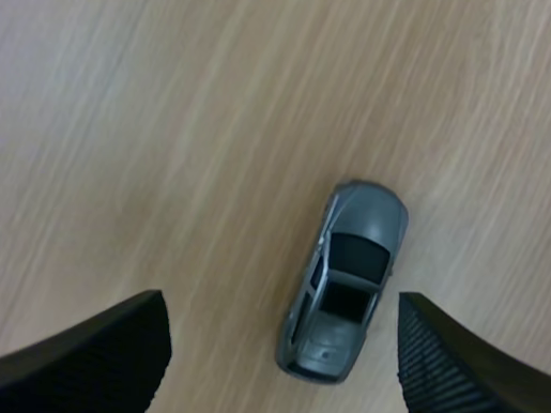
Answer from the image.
(1) The car located at column 343, row 281 is how far from the camera? No need to be exact.
Solution: 13 cm.
(2) length the car located at column 343, row 281 please
No need to be exact.
Solution: 7 cm.
(3) In this image, is the car located at column 343, row 281 narrower than 5 cm? (yes/no)
Solution: Yes.
